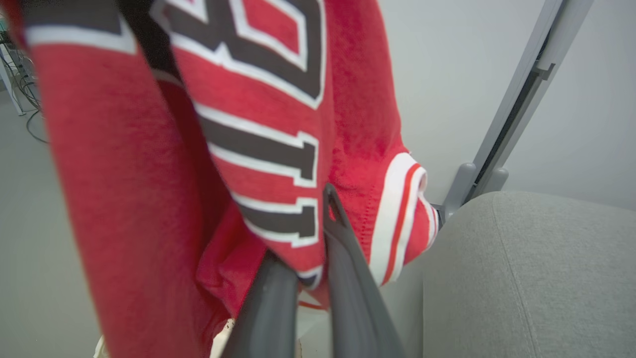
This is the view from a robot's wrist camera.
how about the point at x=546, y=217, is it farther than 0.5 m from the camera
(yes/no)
no
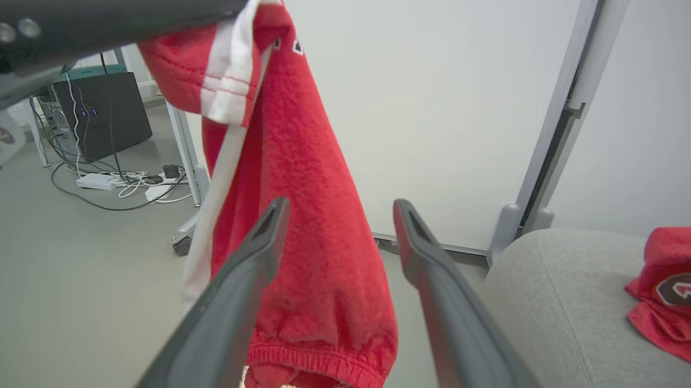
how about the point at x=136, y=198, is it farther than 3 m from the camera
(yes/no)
no
